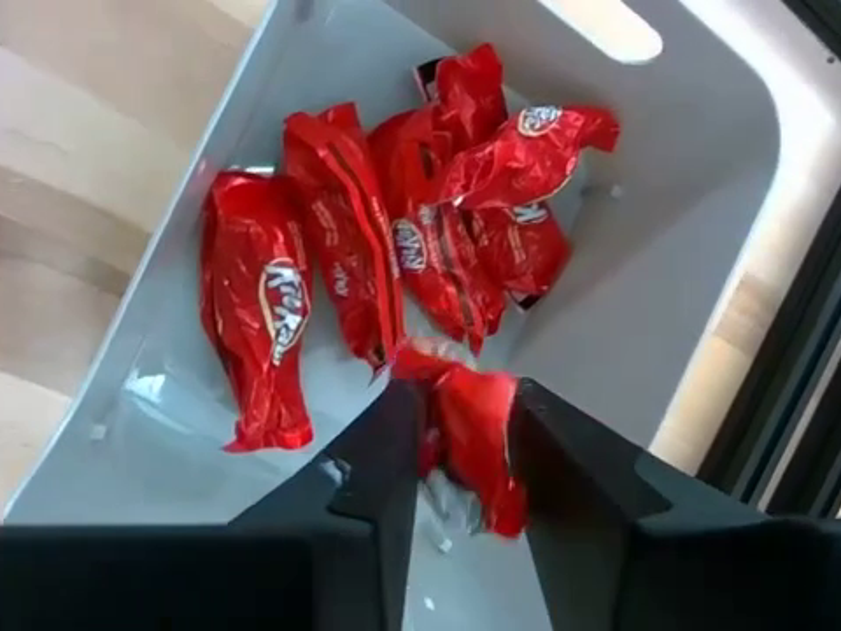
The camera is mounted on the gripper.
**Please tell me the depth of the bright red candy seen at (473, 435) as seen from the camera. Answer in mm. Roughly is fine. Reply in plain English.**
The camera is separated from the bright red candy seen at (473, 435) by 98mm.

**Give the up/down error between the gripper's forward axis and the wrapper seen at (480, 477), measured in the wrist camera view. Answer in mm. Roughly is fine. Reply in plain English.**
On the wrist cam picture, the wrapper seen at (480, 477) is away from where the fingers aim, vertically, by 4mm down.

